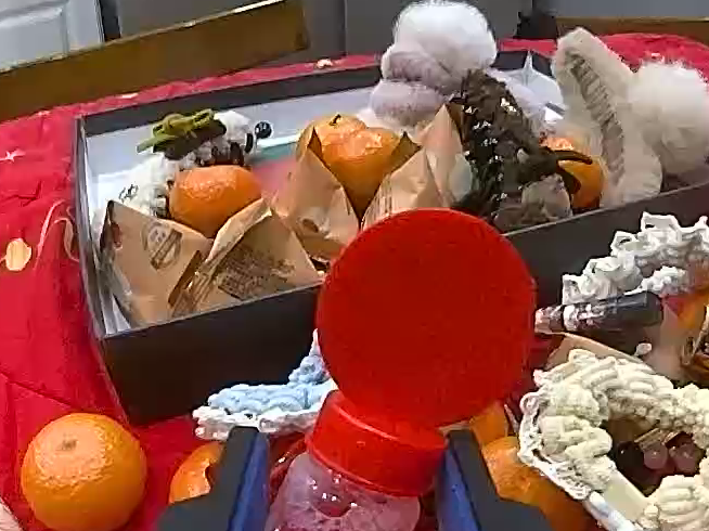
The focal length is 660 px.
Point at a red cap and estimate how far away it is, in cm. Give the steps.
Location: (428, 321)
Edges: (409, 494), (435, 210)
Apparent size = sqrt((435 - 409)**2 + (494 - 210)**2) = 285 px
Actual size ~ 4.7 cm
Distance from the camera = focal length * actual size / apparent size = 660 * 4.7 / 285 = 10.9 cm
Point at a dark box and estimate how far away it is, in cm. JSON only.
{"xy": [176, 366], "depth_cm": 20.5}
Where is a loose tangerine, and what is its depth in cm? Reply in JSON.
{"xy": [84, 471], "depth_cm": 16.8}
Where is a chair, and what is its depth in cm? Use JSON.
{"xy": [100, 68], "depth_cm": 70.3}
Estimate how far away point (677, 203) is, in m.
0.27
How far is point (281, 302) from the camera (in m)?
0.21
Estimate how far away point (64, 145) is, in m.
0.42
